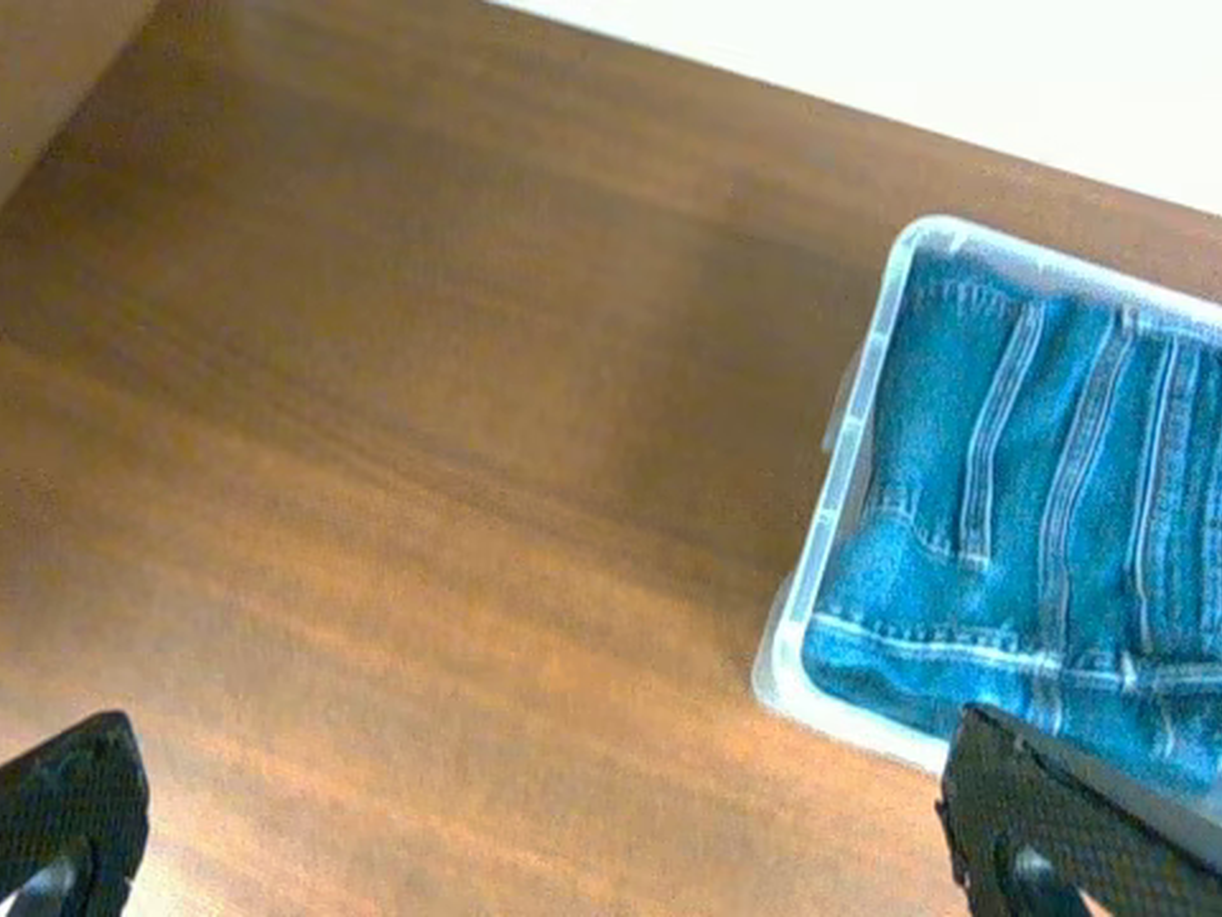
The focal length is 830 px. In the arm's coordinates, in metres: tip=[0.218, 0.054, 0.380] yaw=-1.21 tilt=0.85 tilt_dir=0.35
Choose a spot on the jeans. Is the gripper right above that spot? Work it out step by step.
Jeans: pixel (1034, 587)
Spot straight below the gripper: (534, 791)
Error right in the image ≈ 0.231 m
Error up in the image ≈ 0.089 m
Image right, in the arm's axes = (cos(yaw), sin(yaw)) = (cos(-1.21), sin(-1.21)) = (0.353, -0.936)
Image up, in the arm's axes = (-sin(yaw), cos(yaw)) = (0.936, 0.353)
Move = error right · image right + error up · image up = 0.231 · (0.353, -0.936) + 0.089 · (0.936, 0.353) = (0.165, -0.185) m
New position = tip + move = (0.218, 0.054) + (0.165, -0.185) = (0.383, -0.131) m
Distance to move = √(0.165² + (-0.185)²) = 0.248 m
Lined up (within 0.02 m)? 0.248 ≥ 0.02, so no
